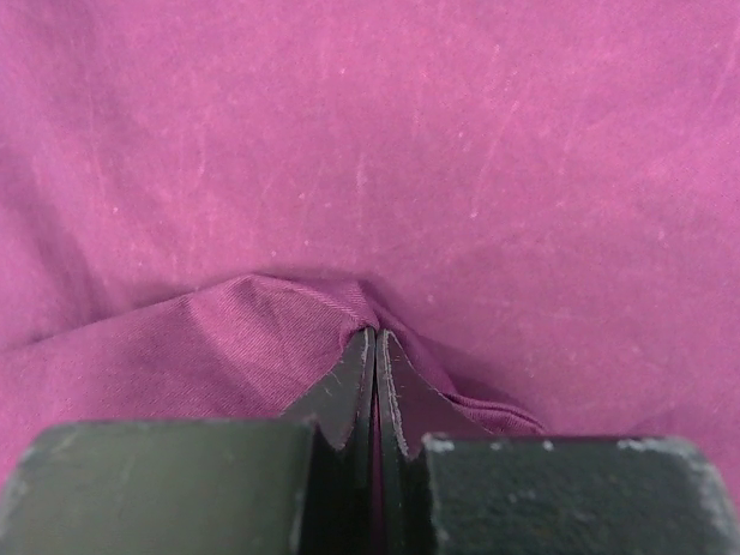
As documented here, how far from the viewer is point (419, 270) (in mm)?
147

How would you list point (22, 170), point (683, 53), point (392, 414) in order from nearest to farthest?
point (392, 414) → point (683, 53) → point (22, 170)

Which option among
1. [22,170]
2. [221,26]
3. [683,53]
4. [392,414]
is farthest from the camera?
[22,170]

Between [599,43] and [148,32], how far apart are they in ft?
0.47

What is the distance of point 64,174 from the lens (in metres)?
0.17

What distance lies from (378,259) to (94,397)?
0.349ft

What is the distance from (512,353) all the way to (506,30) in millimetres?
95

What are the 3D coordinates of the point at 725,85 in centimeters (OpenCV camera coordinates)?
(9.7, -5.2, 12.6)

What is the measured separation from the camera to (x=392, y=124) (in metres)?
0.14

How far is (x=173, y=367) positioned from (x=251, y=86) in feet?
0.31

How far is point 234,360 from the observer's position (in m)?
0.15

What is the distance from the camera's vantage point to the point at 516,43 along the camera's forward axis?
0.446 feet

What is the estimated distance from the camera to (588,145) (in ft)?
0.44

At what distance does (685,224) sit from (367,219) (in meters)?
0.09

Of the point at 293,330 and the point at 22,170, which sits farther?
the point at 22,170

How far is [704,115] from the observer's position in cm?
12.7

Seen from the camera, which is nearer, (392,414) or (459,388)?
(392,414)

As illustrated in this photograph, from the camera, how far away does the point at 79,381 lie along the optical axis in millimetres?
160

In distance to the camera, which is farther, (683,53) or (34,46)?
(34,46)

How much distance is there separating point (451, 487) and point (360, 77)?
13.8 cm

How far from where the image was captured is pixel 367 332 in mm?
140

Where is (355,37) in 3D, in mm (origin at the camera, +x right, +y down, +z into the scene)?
(-4, -74, 145)

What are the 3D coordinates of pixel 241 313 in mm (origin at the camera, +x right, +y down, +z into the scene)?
(-41, 12, 152)
